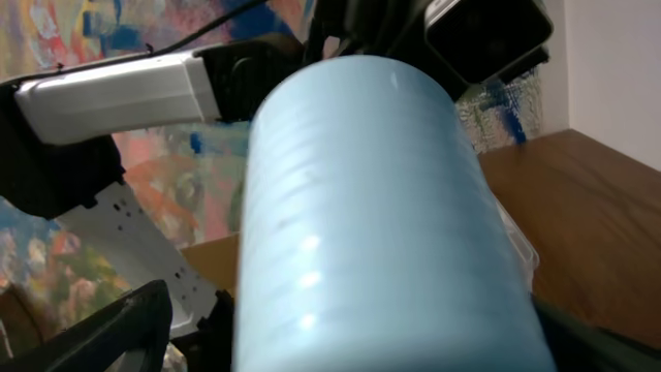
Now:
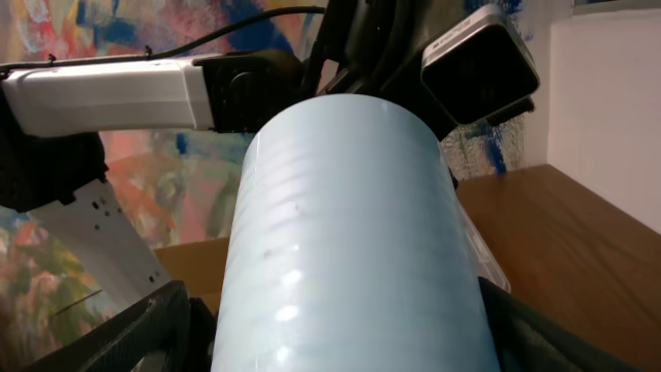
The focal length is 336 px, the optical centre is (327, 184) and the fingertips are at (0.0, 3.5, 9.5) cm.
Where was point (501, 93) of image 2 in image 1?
[512, 44]
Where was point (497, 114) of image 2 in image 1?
[509, 68]
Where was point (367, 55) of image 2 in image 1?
[367, 25]
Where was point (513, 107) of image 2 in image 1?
[526, 59]
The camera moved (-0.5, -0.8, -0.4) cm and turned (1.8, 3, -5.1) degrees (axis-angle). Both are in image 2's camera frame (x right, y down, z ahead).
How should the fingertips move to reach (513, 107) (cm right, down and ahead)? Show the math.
In image 1: (526, 59)
Lens distortion: small, but the shift is too small to rely on once the turn is undone
Depth ≈ 16.3 cm
Right of the camera = (x − centre x) × depth / focal length = (513 − 327) × 16.3 / 336 = 9.0 cm
Down from the camera = (y − centre y) × depth / focal length = (107 − 184) × 16.3 / 336 = -3.7 cm
Offset = (right, down, depth) − fingertips = (9.0, -3.7, 16.3) − (0.0, 3.5, 9.5) = (9.0, -7.2, 6.8) cm
Between the fingers? no
